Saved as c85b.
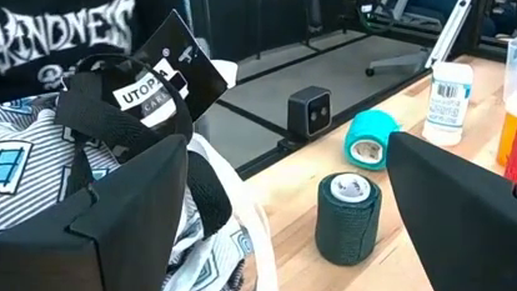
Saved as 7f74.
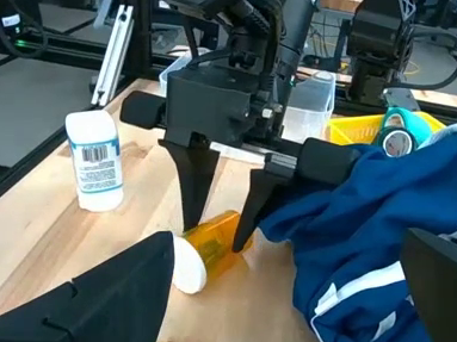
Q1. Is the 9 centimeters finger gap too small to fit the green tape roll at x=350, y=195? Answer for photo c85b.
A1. No.

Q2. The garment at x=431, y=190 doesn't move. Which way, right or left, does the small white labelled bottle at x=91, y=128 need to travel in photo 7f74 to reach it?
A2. Right.

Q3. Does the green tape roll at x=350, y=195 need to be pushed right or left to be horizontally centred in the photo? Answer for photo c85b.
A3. Left.

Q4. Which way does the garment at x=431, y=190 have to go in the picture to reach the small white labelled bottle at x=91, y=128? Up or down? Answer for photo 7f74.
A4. Up.

